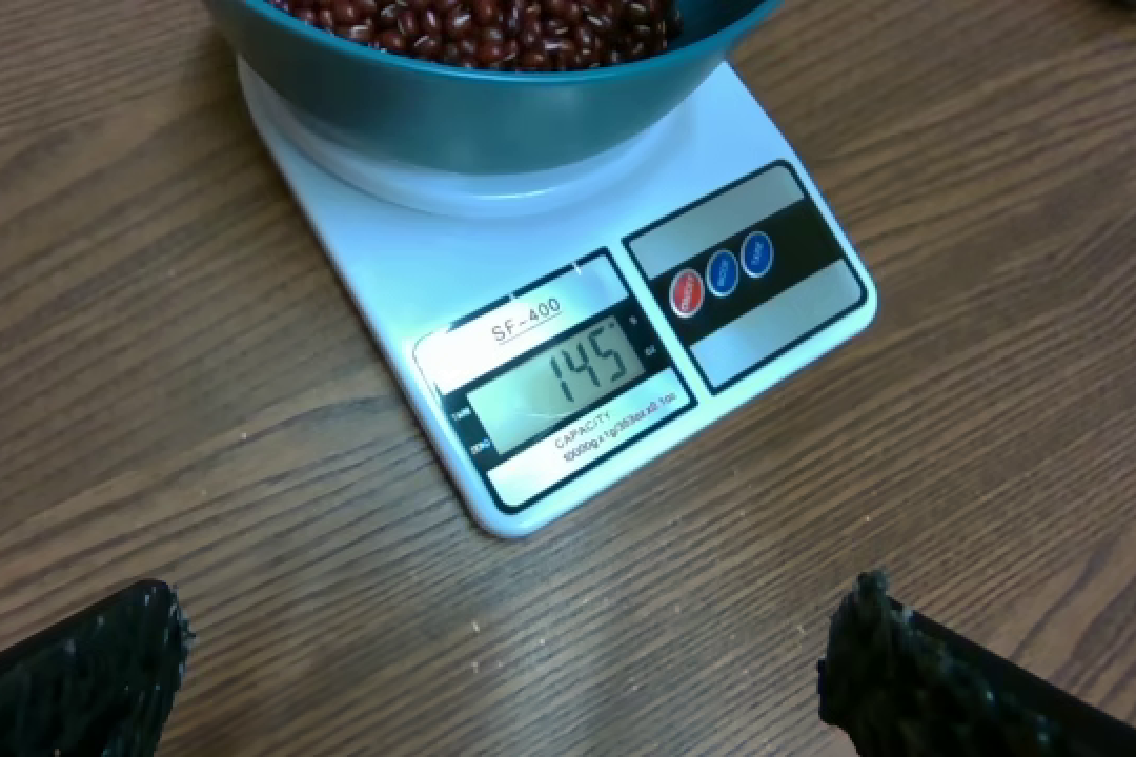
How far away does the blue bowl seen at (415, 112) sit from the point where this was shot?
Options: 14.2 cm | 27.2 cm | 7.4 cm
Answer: 14.2 cm
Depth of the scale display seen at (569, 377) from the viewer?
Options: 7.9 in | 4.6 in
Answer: 7.9 in
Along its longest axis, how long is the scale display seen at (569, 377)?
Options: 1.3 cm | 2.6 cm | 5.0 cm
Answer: 5.0 cm
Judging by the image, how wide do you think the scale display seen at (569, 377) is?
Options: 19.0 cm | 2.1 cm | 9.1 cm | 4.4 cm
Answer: 2.1 cm
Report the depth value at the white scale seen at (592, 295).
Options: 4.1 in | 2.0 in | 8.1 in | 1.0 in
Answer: 8.1 in
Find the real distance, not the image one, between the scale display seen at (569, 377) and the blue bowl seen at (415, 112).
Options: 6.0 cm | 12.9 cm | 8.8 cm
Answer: 8.8 cm
